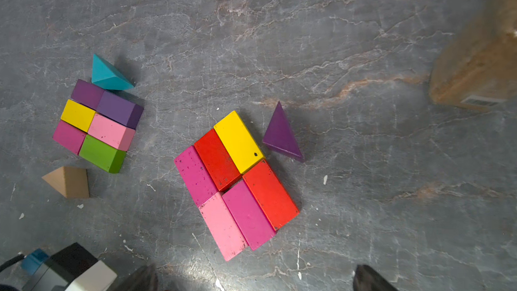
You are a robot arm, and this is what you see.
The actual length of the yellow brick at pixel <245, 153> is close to 6.0 centimeters.
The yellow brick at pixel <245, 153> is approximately 3.0 centimeters in width.
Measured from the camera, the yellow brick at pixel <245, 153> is 22.1 centimeters away.
